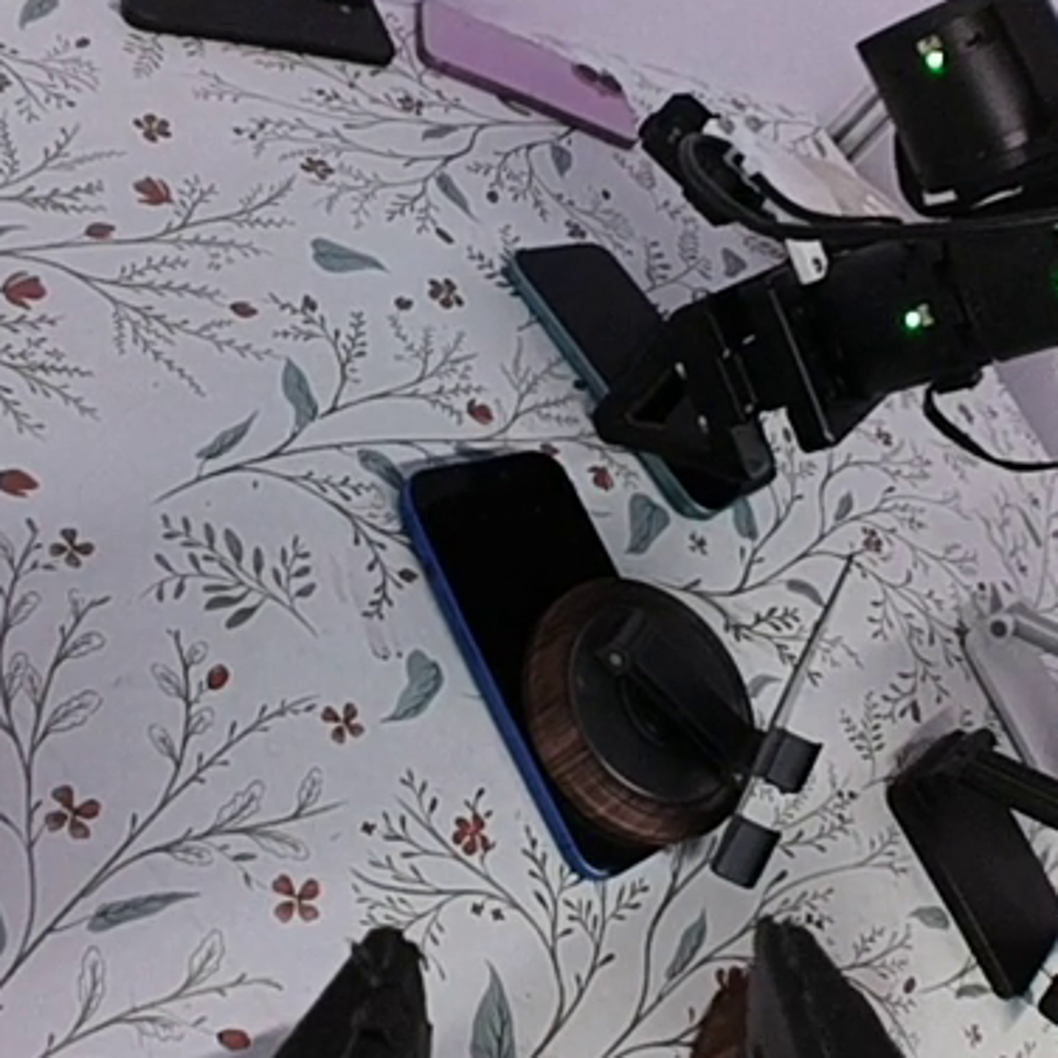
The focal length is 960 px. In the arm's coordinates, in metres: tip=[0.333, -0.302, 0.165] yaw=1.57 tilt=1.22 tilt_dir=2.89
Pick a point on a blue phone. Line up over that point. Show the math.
Blue phone: at (502, 536)
Where the gripper would land: (229, 1045)
Offset right in the picture ~ 0.060 m
Offset up in the picture ~ 0.172 m
Picture right, in the arm's axes = (cos(yaw), sin(yaw)) = (cos(1.57), sin(1.57)) = (0.001, 1.000)
Picture up, in the arm's axes = (-sin(yaw), cos(yaw)) = (-1.000, 0.001)
Move = offset right * picture right + offset up * picture up = 0.060 * (0.001, 1.000) + 0.172 * (-1.000, 0.001) = (-0.172, 0.060) m
New position = tip + move = (0.333, -0.302) + (-0.172, 0.060) = (0.161, -0.242) m
Length of the move = sqrt((-0.172)**2 + 0.060**2) = 0.182 m
Already lined up (within 0.02 m)? 0.182 >= 0.02, so no
